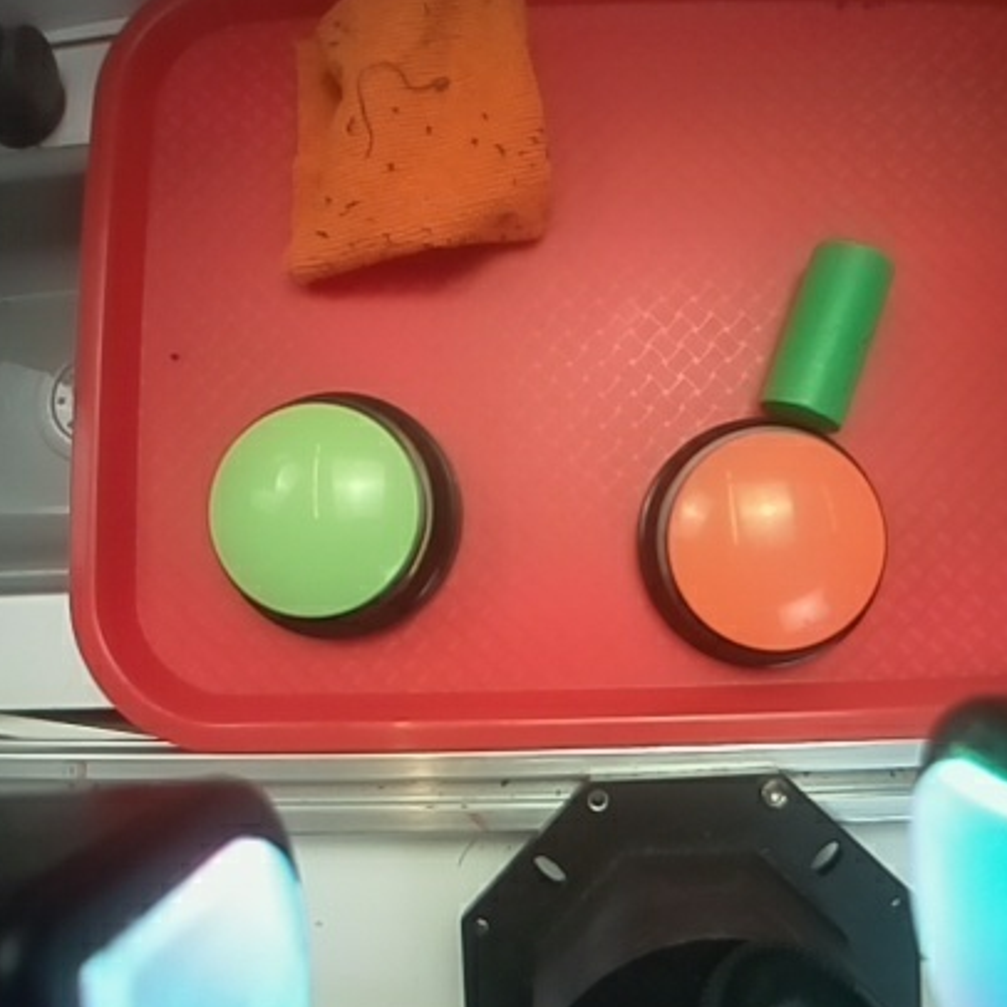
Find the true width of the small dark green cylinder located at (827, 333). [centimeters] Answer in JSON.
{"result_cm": 3.0}
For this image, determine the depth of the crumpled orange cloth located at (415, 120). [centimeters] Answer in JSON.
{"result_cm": 27.2}
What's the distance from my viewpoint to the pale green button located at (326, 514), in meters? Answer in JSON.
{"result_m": 0.267}
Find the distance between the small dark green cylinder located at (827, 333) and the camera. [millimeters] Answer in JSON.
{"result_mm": 277}
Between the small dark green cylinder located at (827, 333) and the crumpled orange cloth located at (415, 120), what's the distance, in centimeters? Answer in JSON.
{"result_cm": 15.7}
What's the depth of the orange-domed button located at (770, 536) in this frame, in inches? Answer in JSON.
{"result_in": 10.6}
